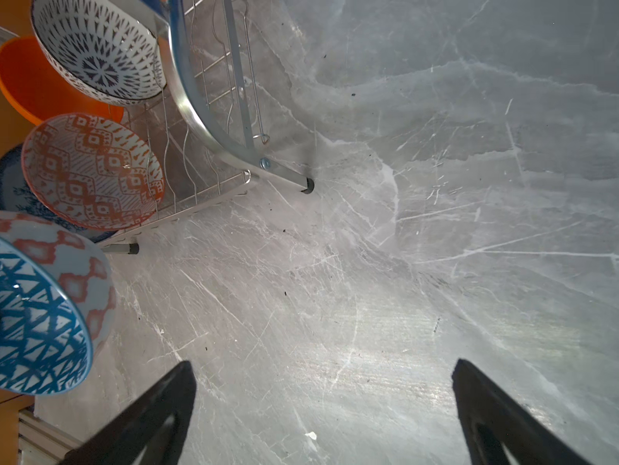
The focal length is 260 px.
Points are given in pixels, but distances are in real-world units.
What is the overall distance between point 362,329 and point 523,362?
12.7 centimetres

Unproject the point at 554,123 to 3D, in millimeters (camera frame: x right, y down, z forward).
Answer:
(185, -77, 184)

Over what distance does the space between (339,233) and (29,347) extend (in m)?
0.25

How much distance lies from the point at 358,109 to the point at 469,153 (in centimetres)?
11.0

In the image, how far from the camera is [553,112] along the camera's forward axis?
0.18m

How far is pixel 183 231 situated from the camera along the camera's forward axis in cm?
37.0

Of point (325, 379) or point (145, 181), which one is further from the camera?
point (145, 181)

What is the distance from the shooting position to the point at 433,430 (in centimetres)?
22.2

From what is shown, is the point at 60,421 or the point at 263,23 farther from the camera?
the point at 60,421

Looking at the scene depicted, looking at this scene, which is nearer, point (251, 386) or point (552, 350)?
point (552, 350)

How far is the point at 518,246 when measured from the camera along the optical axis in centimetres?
19.5

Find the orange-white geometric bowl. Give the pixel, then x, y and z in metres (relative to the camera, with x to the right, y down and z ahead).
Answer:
(93, 169), at (-0.249, -0.069, 0.315)

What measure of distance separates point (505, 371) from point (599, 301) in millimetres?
80

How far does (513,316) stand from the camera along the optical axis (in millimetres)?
196

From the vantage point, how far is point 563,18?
0.18 meters

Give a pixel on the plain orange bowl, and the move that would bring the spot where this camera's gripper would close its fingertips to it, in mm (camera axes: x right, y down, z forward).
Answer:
(40, 89), offset (-327, -210, 232)

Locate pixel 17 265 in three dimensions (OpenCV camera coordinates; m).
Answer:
(-0.199, 0.021, 0.190)

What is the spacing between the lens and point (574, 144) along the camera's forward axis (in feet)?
0.59

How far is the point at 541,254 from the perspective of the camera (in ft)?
0.62
